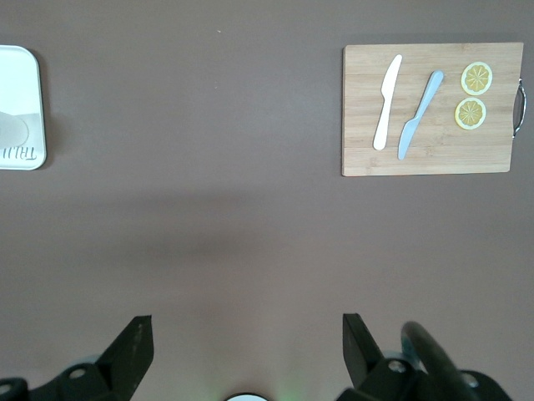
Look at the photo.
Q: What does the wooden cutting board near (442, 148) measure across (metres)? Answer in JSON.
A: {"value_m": 0.328}
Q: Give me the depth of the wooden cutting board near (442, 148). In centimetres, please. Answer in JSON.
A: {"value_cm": 62.1}
